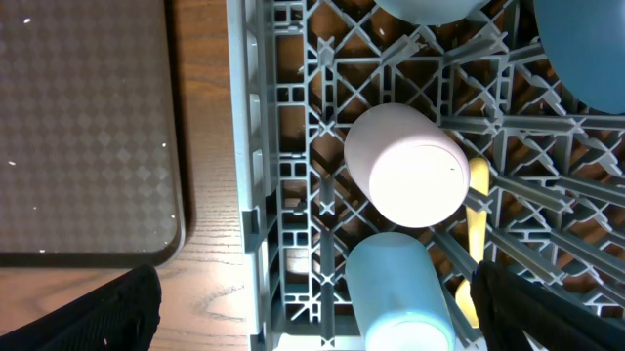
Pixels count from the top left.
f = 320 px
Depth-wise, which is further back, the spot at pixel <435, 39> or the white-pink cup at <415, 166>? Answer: The spot at pixel <435, 39>.
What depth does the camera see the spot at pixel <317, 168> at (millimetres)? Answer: 295 millimetres.
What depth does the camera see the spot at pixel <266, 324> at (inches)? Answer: 10.0 inches.
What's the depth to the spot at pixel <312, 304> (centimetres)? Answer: 31.7 centimetres.
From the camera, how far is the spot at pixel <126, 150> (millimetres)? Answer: 308 millimetres.
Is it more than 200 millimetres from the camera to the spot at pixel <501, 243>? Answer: Yes.
